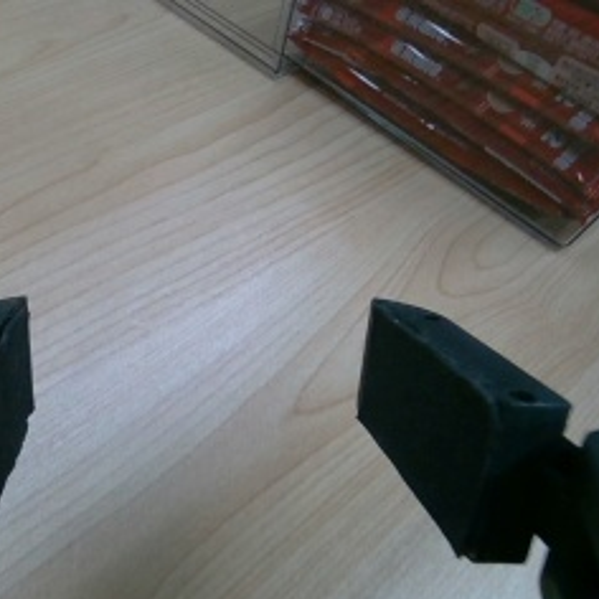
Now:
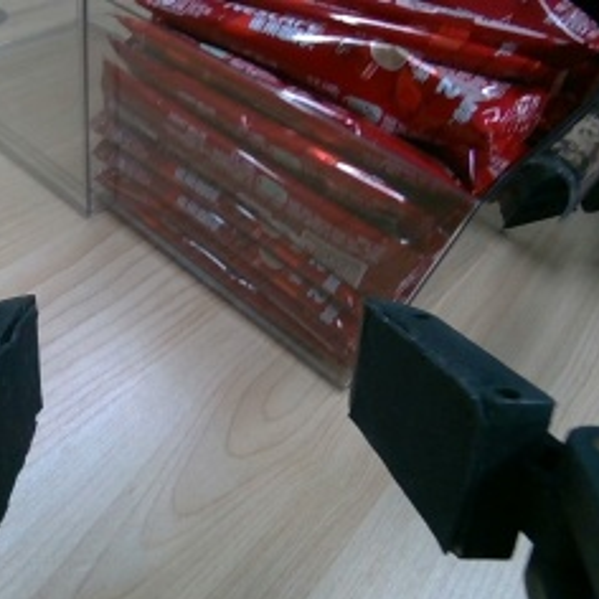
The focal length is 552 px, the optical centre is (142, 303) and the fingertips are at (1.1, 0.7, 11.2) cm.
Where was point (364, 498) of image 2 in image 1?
[590, 347]
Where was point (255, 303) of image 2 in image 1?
[462, 160]
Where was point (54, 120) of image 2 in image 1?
out of view
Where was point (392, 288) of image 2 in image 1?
out of view
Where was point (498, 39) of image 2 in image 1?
out of view
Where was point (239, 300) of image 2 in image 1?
[443, 159]
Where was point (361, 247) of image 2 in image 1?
out of view
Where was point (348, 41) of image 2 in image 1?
out of view
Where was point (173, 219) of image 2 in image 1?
[379, 73]
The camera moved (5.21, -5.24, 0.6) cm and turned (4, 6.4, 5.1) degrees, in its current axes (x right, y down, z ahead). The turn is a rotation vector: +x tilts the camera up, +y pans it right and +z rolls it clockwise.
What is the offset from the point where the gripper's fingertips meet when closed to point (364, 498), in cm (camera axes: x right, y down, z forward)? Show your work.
In image 1: (590, 347)
Lens distortion: small
With the camera's turn undone = (590, 347) rotated by (-4, -6.4, -5.1) degrees = (501, 346)
Parallax in y = 346 - 498 = -152 px
Pixels from centre = 346 - 303 = 43 px
Depth = (focal length * move down - pixels from centre * move ahead) / parallax = (552 * (-5.24) - 43 * 0.6) / (-152) = (-2892.48 - 25.8) / (-152) = -2918.28 / (-152) = 19.2 cm
Right of the camera = (x - centre x) * depth / focal length = (364 - 142) * 19.2 / 552 = 7.7 cm
Down from the camera = (y - centre y) * depth / focal length = (498 - 303) * 19.2 / 552 = 6.8 cm
From the fingertips = (right, down, depth) - fingertips = (7.7, 6.8, 19.2) - (1.1, 0.7, 11.2) = (6.6, 6.1, 8.0) cm
Would the fingertips close on that exact spot? no
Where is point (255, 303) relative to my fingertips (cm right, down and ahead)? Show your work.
In image 1: (462, 160)
Lens distortion: small
With the camera's turn undone = (462, 160) rotated by (-4, -6.4, -5.1) degrees = (369, 184)
Parallax in y = 184 - 303 = -119 px
Pixels from centre = 184 - 303 = -119 px
Depth = (focal length * move down - pixels from centre * move ahead) / parallax = (552 * (-5.24) - (-119) * 0.6) / (-119) = (-2892.48 - (-71.4)) / (-119) = -2821.08 / (-119) = 23.7 cm
Right of the camera = (x - centre x) * depth / focal length = (255 - 142) * 23.7 / 552 = 4.9 cm
Down from the camera = (y - centre y) * depth / focal length = (303 - 303) * 23.7 / 552 = 0.0 cm
From the fingertips = (right, down, depth) - fingertips = (4.9, 0.0, 23.7) - (1.1, 0.7, 11.2) = (3.8, -0.7, 12.5) cm
Would the fingertips close on that exact spot? no
